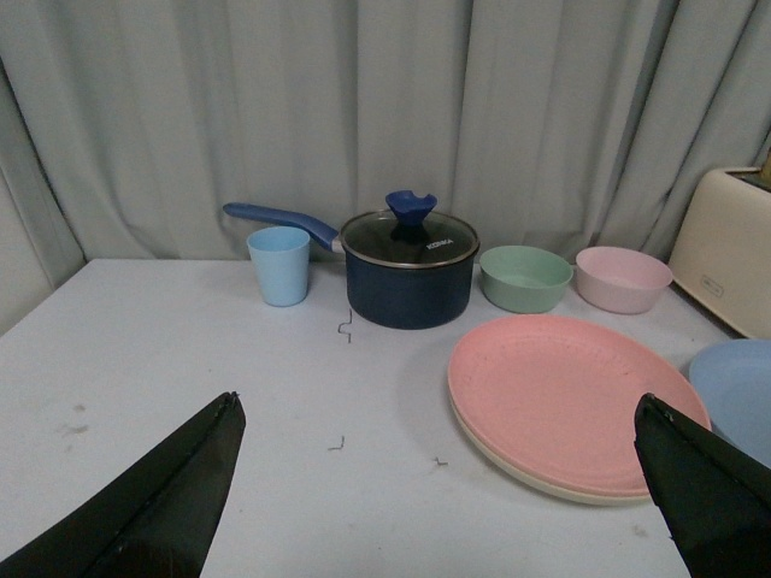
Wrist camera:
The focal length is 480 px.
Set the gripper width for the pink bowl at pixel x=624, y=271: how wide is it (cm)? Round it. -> 11 cm.
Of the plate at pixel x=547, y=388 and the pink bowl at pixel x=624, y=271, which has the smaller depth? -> The plate.
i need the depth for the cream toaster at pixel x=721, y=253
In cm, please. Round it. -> 59 cm.
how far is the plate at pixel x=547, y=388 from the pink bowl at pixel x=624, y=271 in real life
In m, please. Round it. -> 0.30 m.
